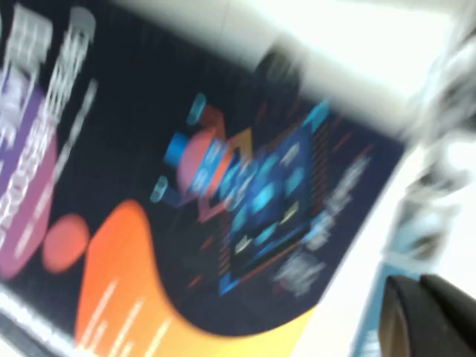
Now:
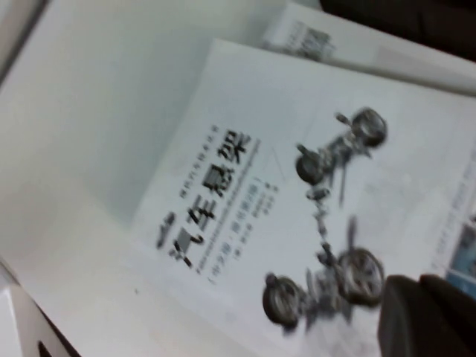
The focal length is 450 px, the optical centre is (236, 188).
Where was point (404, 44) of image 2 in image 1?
out of view
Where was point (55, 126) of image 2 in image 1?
out of view
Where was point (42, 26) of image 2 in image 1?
out of view
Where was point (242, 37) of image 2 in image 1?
out of view
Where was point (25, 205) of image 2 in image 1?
out of view
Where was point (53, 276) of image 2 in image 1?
out of view
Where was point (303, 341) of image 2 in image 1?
out of view
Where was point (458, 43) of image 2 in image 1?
out of view
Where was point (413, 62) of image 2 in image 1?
out of view
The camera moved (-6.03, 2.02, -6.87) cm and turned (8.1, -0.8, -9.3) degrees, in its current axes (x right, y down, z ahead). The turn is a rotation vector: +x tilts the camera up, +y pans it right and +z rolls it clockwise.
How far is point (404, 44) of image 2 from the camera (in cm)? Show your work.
In image 1: out of view, so can't triangulate
Depth by eye ≈ 31.2 cm
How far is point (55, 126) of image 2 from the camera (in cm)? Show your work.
In image 1: out of view, so can't triangulate
Depth by eye ≈ 50.2 cm
